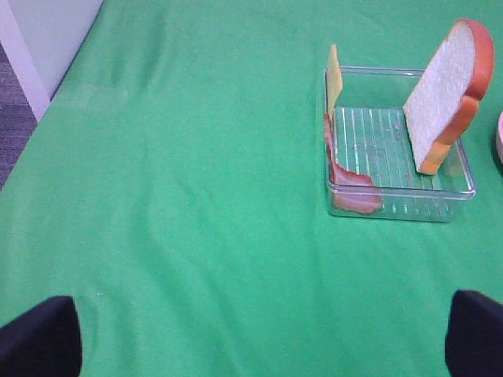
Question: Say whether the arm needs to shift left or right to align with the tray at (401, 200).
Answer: Right.

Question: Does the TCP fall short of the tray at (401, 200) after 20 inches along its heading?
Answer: No.

